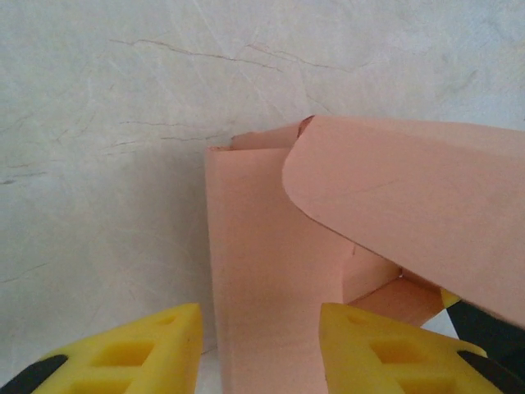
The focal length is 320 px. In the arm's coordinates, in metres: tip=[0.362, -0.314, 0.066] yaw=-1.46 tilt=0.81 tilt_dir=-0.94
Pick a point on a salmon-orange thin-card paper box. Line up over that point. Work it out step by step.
Salmon-orange thin-card paper box: pixel (281, 263)
Going straight down, the gripper lands at: (228, 304)
Gap right in the image: about 0.015 m
Gap up in the image: about 0.012 m
Image right, in the arm's axes = (cos(yaw), sin(yaw)) = (cos(-1.46), sin(-1.46)) = (0.111, -0.994)
Image up, in the arm's axes = (-sin(yaw), cos(yaw)) = (0.994, 0.111)
Move = gap right * image right + gap up * image up = 0.015 * (0.111, -0.994) + 0.012 * (0.994, 0.111) = (0.014, -0.014) m
Goal = tip + move = (0.362, -0.314) + (0.014, -0.014) = (0.376, -0.328) m
Length of the move = sqrt(0.014^2 + (-0.014)^2) = 0.01980 m
Lined up before the move (within 0.02 m)? 0.01980 < 0.02, so yes
